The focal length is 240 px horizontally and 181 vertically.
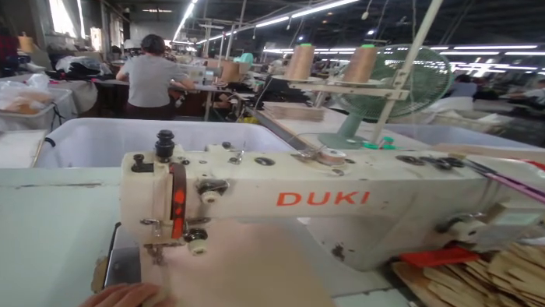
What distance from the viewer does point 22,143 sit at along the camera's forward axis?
549 millimetres

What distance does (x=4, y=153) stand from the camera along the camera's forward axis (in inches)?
19.22

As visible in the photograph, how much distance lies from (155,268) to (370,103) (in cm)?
101.0

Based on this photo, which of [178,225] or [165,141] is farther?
[165,141]

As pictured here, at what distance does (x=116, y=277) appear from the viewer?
278mm

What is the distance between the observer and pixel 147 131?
1.136 meters

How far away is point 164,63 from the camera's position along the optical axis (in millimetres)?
1562

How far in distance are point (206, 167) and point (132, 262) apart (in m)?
0.231

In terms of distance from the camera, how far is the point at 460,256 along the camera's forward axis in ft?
1.398

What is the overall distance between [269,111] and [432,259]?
3.923 ft

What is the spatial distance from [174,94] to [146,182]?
7.127ft

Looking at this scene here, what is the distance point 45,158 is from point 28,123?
2.247ft

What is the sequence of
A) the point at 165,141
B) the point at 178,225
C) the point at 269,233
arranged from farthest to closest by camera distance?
the point at 269,233 → the point at 165,141 → the point at 178,225

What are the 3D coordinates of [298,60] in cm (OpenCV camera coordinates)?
(6.0, -30.4, 61.4)

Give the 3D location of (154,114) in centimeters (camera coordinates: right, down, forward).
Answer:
(-94.1, -41.6, 175.5)

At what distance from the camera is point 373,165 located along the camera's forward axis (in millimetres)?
329

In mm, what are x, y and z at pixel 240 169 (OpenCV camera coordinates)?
(-33, 21, 244)

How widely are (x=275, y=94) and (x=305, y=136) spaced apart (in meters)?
0.564

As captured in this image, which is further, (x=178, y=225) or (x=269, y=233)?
(x=269, y=233)

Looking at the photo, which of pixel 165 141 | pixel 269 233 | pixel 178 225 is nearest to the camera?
pixel 178 225

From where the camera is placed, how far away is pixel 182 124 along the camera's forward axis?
4.117ft

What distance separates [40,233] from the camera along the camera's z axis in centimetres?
29.1
